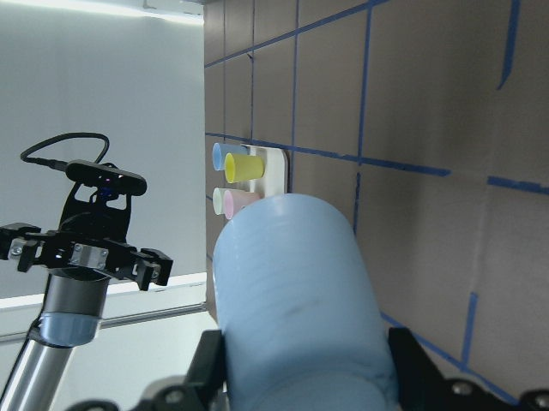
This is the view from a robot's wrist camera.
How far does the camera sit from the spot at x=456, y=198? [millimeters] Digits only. 489
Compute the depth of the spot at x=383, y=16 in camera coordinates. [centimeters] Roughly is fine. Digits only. 59
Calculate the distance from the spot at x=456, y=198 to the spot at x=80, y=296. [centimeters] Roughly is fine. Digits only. 50
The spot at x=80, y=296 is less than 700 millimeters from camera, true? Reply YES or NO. YES
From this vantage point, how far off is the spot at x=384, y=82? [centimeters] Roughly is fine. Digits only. 59
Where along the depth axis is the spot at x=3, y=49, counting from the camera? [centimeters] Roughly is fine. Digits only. 127
